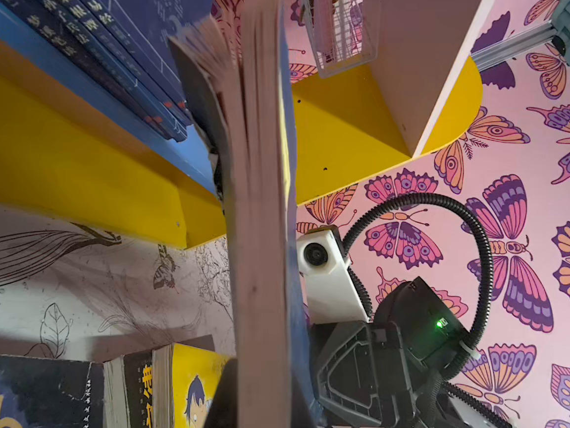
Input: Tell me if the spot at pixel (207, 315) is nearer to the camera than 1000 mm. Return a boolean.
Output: True
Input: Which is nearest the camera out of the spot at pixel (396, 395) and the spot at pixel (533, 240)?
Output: The spot at pixel (396, 395).
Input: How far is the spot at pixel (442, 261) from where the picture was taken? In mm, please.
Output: 812 mm.
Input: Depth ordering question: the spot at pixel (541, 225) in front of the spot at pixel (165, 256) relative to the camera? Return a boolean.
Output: False
